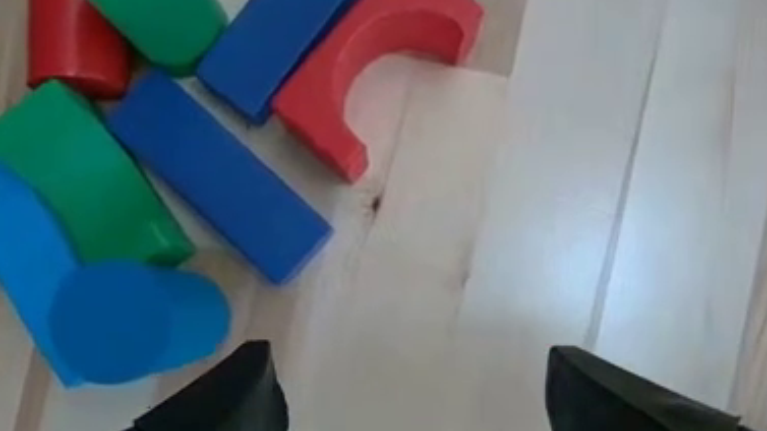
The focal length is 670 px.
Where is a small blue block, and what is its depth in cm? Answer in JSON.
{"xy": [180, 143], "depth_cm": 20.1}
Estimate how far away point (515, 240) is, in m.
0.210
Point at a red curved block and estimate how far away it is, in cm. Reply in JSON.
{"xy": [416, 13], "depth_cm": 18.7}
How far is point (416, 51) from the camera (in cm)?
21.4
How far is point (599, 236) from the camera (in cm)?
20.9
